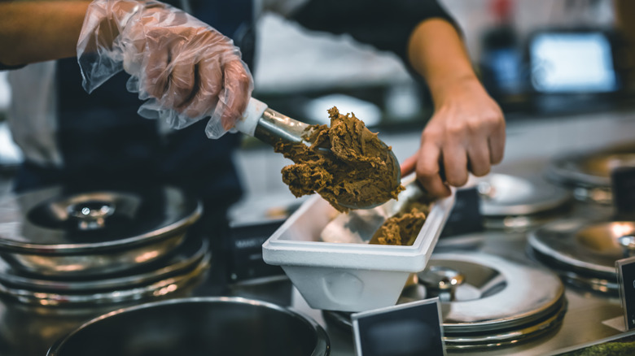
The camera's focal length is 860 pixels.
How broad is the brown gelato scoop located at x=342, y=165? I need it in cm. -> roughly 7.9 cm
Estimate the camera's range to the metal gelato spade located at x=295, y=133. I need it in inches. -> roughly 28.7 in
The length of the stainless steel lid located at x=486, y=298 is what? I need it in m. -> roughly 0.210 m
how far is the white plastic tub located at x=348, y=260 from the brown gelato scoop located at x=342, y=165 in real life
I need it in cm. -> roughly 10.2 cm
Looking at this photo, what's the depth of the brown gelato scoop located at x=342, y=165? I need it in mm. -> roughly 745 mm
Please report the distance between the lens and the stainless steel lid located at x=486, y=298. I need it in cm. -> roughly 74.1 cm
